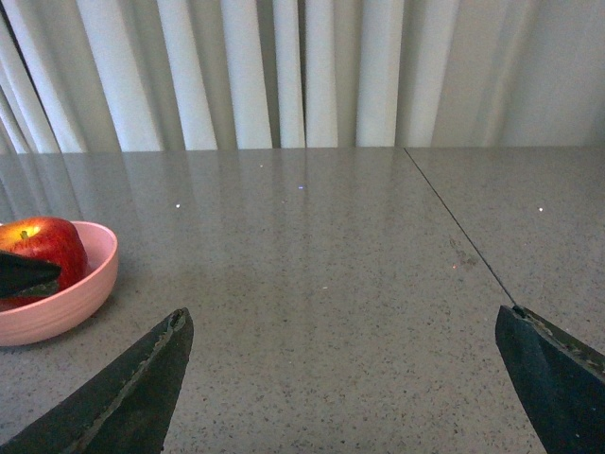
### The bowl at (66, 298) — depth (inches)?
10.7 in or so.

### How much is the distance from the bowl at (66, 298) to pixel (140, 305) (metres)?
I'd say 0.075 m.

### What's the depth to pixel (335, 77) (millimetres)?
660 mm from the camera.

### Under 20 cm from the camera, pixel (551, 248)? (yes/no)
no

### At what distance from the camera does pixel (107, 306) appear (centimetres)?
33.9 cm from the camera.

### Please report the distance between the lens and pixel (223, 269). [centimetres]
The depth is 38.7 cm.

